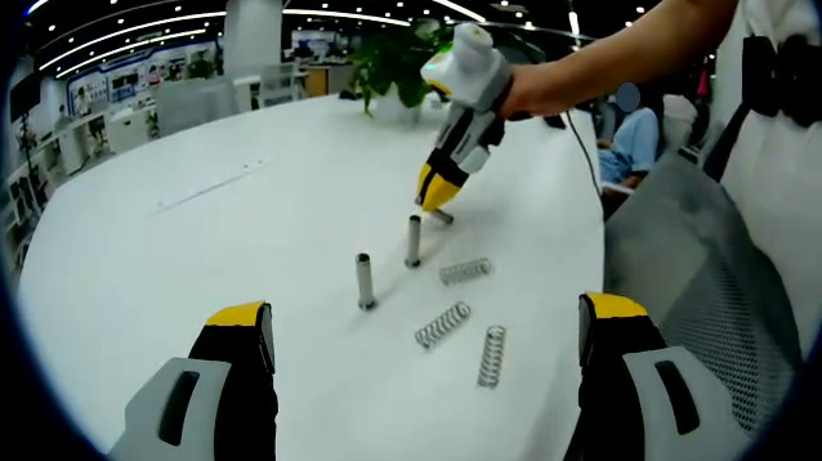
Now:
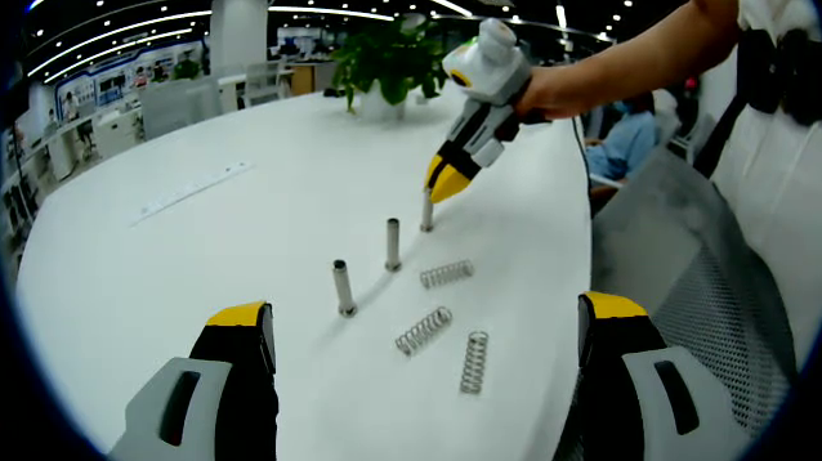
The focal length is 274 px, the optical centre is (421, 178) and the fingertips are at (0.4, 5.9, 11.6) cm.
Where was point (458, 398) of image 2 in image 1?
[475, 391]
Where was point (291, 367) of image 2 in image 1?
[308, 359]
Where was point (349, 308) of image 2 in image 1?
[369, 302]
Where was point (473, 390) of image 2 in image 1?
[490, 383]
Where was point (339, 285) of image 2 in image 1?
[361, 278]
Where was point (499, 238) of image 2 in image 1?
[517, 238]
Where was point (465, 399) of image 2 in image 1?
[483, 392]
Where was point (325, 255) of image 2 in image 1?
[344, 251]
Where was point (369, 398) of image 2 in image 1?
[387, 390]
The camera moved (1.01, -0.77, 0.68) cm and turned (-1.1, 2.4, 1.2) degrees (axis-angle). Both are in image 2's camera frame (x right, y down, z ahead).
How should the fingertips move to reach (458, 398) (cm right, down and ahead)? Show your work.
Same point in image 1: (475, 391)
Lens distortion: too large to triangulate
Estimated depth ≈ 15.0 cm
Right of the camera ≈ 2.7 cm
Down from the camera ≈ 16.1 cm
Offset = (right, down, depth) − fingertips = (2.7, 16.1, 15.0) − (0.4, 5.9, 11.6) = (2.3, 10.2, 3.4) cm
Between the fingers? no
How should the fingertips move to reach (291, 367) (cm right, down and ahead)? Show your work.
Same point in image 1: (308, 359)
Lens distortion: too large to triangulate
Estimated depth ≈ 15.8 cm
Right of the camera ≈ -10.1 cm
Down from the camera ≈ 14.8 cm
Offset = (right, down, depth) − fingertips = (-10.1, 14.8, 15.8) − (0.4, 5.9, 11.6) = (-10.5, 8.9, 4.2) cm
Between the fingers? no
